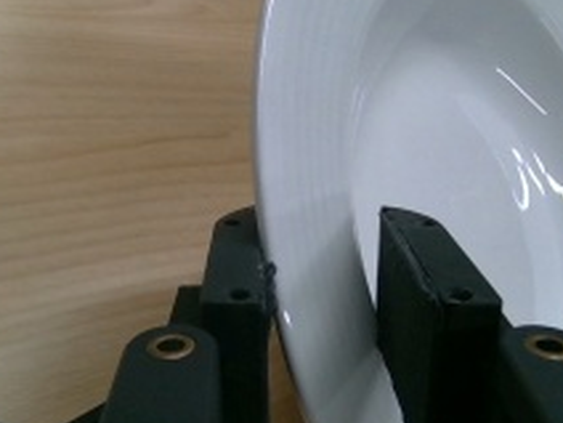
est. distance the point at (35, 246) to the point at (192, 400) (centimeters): 14.1
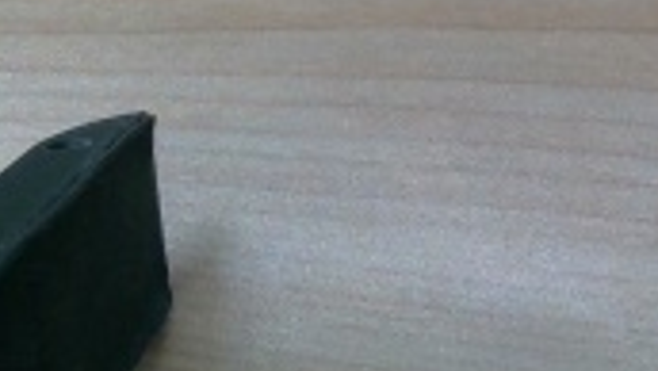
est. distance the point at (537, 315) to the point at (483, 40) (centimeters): 4.0
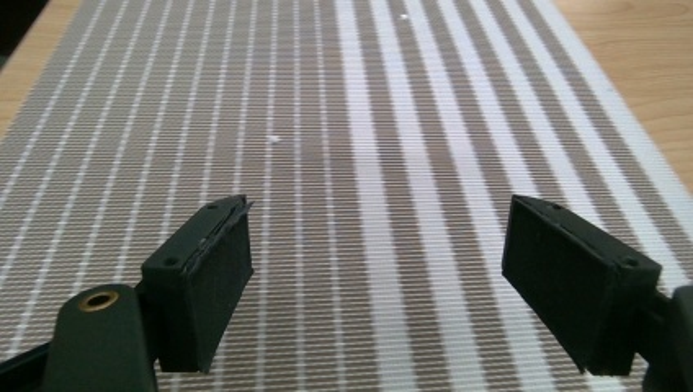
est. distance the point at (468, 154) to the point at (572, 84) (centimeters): 8.8
